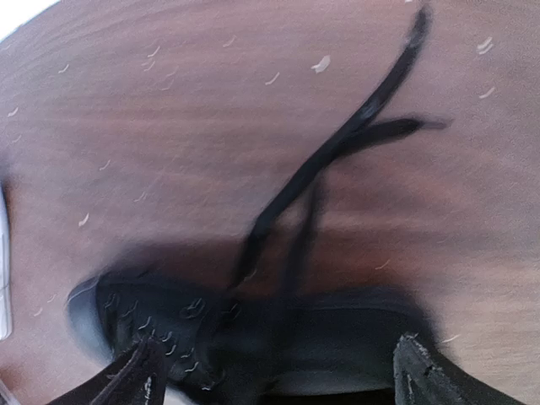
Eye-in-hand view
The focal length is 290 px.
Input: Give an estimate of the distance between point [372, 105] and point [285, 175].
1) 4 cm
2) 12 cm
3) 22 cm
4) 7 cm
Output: 4)
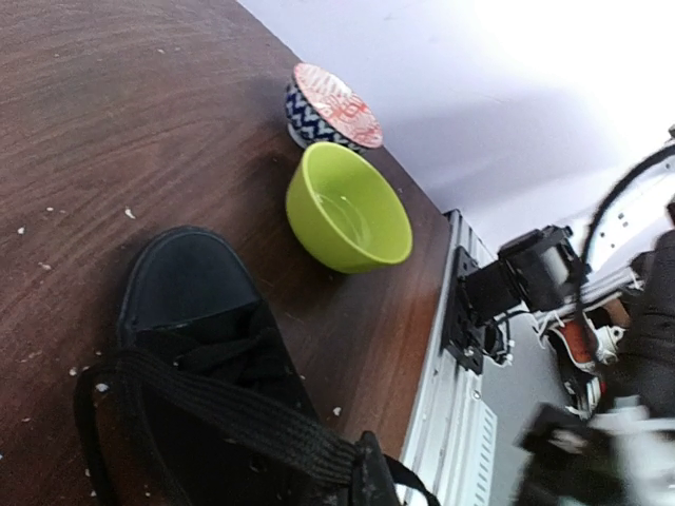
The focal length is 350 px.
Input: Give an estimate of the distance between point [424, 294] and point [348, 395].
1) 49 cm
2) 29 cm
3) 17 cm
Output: 3)
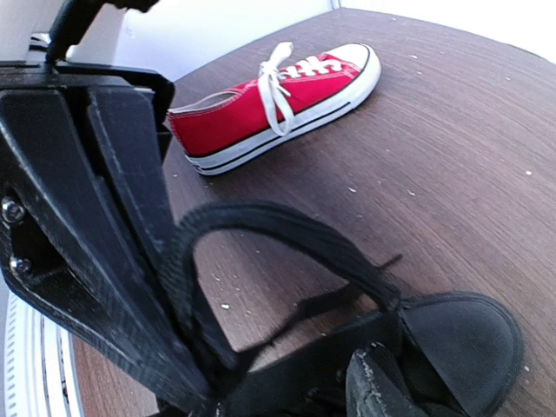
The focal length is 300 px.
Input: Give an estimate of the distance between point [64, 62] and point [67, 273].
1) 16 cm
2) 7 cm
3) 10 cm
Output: 2)
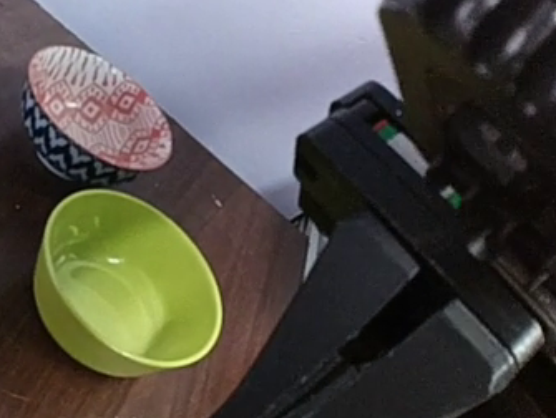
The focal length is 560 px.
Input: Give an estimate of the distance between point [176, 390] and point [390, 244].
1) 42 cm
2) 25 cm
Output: 2)
